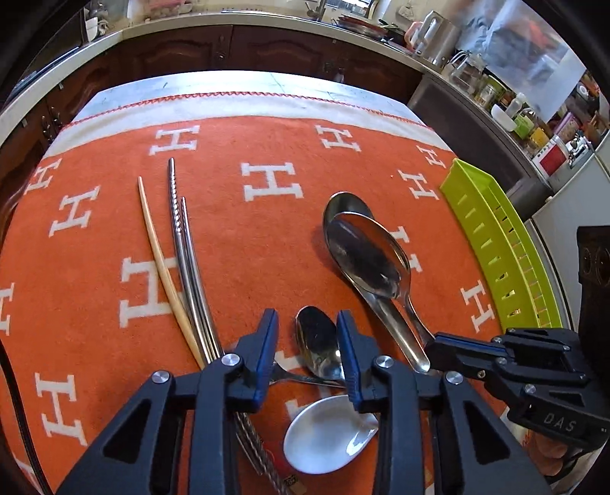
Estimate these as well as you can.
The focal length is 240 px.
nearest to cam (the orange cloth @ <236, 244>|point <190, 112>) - the orange cloth @ <236, 244>
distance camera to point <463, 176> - 0.213 m
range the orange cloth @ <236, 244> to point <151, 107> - 0.235 m
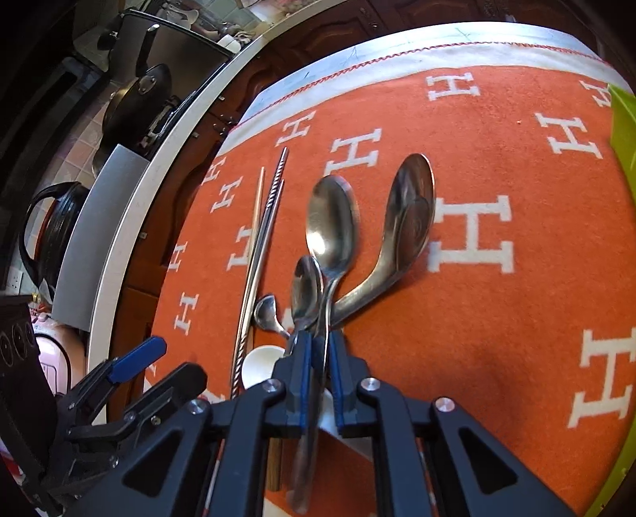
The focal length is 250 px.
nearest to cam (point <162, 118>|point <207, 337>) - point <207, 337>
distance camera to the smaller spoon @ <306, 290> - 0.140 m
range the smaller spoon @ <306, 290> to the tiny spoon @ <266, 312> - 0.038 m
